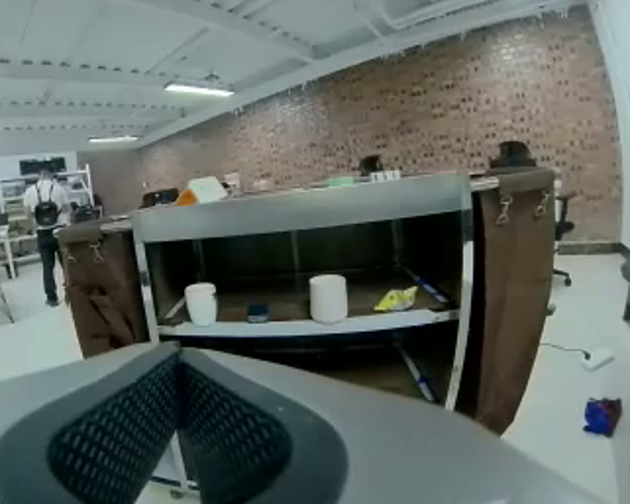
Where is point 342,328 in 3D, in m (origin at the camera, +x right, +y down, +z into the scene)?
(0.067, 0.175, 0.723)

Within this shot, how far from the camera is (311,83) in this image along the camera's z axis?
3.920 meters

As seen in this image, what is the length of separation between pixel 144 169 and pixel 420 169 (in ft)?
13.670

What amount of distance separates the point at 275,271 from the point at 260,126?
3.860m

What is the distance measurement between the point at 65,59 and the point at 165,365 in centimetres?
388.4

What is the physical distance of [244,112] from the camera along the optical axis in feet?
14.379

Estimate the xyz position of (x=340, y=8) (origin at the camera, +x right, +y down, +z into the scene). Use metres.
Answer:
(0.501, -2.586, 2.777)

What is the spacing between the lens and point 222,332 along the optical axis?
2.313 ft

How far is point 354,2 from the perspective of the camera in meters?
2.343

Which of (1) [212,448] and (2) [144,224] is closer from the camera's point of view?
(1) [212,448]

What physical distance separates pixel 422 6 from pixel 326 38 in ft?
4.180

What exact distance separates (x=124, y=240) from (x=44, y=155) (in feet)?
15.742

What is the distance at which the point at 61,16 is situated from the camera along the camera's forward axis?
1.390 meters

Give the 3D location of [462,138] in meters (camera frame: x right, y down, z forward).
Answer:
(1.753, -1.209, 3.409)

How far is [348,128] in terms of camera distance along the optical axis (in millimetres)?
3886

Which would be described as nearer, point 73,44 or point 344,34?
point 73,44

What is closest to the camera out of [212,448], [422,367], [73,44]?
[212,448]

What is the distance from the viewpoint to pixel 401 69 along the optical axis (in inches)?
136.10

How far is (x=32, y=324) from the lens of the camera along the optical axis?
6.197 ft

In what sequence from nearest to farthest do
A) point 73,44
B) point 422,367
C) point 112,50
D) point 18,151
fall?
point 422,367 → point 73,44 → point 112,50 → point 18,151

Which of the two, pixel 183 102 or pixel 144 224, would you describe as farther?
pixel 183 102

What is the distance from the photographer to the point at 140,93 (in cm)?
353.6

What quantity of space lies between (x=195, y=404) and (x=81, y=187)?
5.264m
